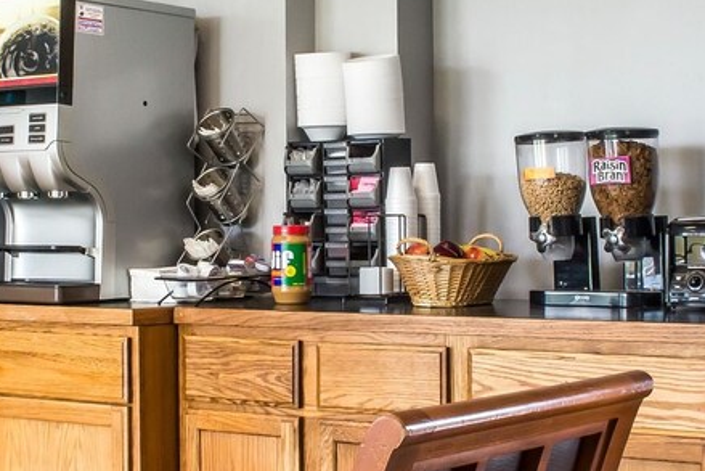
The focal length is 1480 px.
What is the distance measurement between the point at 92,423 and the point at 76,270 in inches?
19.9

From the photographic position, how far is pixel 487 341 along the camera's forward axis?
3.50m

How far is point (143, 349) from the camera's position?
3.93 metres

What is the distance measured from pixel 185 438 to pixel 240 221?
818 millimetres

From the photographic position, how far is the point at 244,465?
153 inches

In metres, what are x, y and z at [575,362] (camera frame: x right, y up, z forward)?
(0.51, -0.29, 3.38)

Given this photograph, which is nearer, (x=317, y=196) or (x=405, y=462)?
(x=405, y=462)

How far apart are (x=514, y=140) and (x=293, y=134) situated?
73 centimetres

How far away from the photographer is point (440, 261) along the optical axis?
378cm

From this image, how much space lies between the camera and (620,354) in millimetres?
3331

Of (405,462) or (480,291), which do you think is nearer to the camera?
(405,462)

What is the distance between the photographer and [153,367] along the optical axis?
13.0 ft

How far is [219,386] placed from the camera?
3951 mm

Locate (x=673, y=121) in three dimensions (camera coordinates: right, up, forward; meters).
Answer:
(0.90, 0.32, 4.12)

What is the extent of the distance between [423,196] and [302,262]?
0.43 m

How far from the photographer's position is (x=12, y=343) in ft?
13.8

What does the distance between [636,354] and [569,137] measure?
795 mm

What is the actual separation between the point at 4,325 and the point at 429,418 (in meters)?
3.08

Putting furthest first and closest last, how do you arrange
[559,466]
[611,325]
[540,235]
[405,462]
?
[540,235] > [611,325] > [559,466] > [405,462]

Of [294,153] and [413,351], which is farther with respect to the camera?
[294,153]

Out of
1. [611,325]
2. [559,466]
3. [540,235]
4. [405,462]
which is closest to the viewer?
[405,462]

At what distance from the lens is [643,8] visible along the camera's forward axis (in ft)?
13.7

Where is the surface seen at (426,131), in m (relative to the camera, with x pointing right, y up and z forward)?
(0.23, 0.32, 4.53)
